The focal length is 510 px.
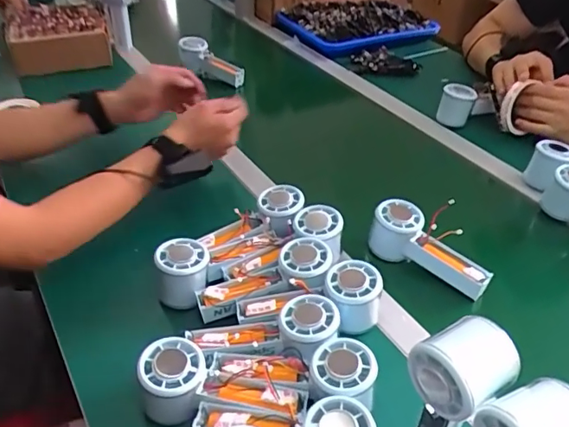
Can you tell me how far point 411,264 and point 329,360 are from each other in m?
0.24

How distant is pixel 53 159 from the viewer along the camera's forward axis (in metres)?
0.81

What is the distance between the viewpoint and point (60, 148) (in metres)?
0.80

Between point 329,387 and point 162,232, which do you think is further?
point 162,232

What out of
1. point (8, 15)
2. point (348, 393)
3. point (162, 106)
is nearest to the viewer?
point (348, 393)

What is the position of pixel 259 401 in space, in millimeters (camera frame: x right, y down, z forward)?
(-22, 168, 458)

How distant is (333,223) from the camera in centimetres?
59.6

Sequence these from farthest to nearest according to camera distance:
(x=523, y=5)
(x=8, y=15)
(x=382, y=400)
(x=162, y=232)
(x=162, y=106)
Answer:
1. (x=8, y=15)
2. (x=523, y=5)
3. (x=162, y=106)
4. (x=162, y=232)
5. (x=382, y=400)

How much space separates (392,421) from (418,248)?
7.97 inches

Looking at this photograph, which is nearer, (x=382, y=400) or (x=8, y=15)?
(x=382, y=400)

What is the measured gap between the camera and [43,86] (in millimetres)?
1040

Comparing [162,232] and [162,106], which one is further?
[162,106]

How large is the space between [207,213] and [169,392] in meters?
0.28

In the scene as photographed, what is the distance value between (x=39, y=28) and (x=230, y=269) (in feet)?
2.47

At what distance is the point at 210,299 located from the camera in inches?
21.70

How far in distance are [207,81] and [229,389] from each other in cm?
77.5

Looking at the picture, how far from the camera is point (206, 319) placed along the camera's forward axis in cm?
54.9

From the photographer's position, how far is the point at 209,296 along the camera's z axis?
554 millimetres

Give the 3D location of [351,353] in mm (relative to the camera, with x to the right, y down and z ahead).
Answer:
(60, 126, 459)

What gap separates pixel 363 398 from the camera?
43.3cm

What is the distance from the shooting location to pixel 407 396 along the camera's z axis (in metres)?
0.57

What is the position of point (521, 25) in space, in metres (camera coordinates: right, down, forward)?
(0.493, -0.391, 1.065)

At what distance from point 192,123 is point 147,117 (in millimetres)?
80
